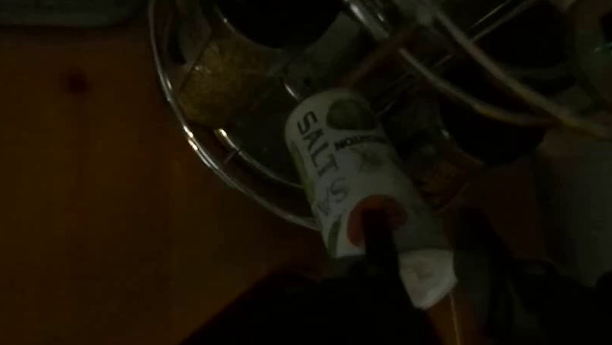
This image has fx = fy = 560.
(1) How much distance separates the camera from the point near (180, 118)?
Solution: Roughly 22.5 cm
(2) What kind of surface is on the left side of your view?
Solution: A brown, wood-like surface.
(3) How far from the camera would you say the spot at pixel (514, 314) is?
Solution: Roughly 12.1 cm
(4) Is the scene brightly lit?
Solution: No, it's very dark.
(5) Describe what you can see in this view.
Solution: The view is very dim, with a round metal wire rack holding several containers beside a brown, wood-like surface. A white cylinder with dark lettering and a red-orange spot is near the middle, partly over the rack. Dark gripper parts show at the bottom, in front of the cylinder's lower end.
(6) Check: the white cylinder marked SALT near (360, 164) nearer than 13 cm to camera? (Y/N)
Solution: N
